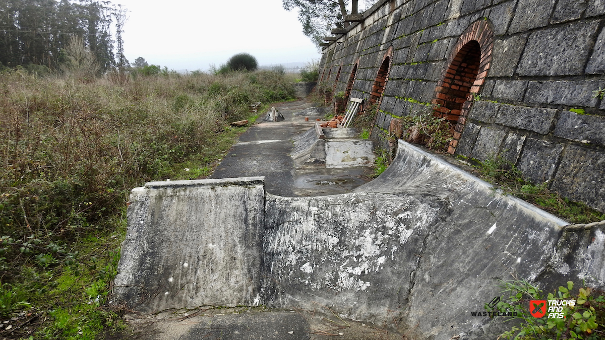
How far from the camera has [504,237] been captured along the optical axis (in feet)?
7.59

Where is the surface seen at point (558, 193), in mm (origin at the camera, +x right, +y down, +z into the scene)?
(2006, 181, 2471)

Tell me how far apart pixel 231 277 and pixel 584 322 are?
2.41 meters

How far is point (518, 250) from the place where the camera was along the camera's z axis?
2182 mm

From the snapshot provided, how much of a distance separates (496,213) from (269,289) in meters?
2.00

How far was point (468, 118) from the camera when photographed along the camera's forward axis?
4008 mm

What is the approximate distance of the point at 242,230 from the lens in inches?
116

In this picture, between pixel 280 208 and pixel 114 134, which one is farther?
pixel 114 134

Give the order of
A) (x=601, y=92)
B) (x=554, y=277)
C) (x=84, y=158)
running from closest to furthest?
(x=554, y=277), (x=601, y=92), (x=84, y=158)

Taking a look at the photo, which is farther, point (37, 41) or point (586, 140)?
point (37, 41)

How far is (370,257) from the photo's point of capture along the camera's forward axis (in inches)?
111

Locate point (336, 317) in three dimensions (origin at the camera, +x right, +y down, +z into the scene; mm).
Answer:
(284, 1251, 2674)

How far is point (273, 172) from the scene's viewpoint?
6.26 m

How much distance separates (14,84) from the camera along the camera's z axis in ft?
26.3

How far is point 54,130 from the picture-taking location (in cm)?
528

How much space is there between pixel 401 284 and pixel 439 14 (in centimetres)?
500

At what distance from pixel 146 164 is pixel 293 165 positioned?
280 centimetres

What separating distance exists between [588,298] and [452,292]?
0.86 metres

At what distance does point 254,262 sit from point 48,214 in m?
2.53

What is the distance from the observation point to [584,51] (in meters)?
2.58

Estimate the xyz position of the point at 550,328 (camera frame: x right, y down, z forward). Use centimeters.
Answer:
(128, 82, 163)

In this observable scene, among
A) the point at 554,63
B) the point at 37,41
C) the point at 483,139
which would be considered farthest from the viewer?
the point at 37,41

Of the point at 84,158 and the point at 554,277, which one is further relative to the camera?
the point at 84,158
